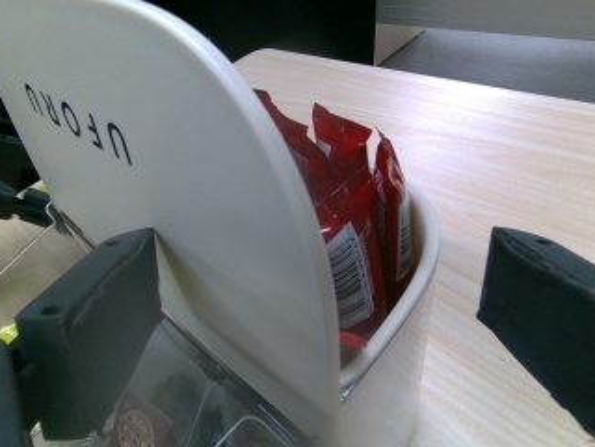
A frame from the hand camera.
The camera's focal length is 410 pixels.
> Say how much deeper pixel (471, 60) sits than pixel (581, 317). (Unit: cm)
About 162.9 centimetres
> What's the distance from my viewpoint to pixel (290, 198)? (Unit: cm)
About 6.1 centimetres
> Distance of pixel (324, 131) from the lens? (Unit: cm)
About 12.9 centimetres
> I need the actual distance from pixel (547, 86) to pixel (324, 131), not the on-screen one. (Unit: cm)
About 165.8 centimetres
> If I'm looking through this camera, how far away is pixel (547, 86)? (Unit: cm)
About 145.7 centimetres
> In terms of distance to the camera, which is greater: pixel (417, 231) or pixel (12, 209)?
Pixel (12, 209)
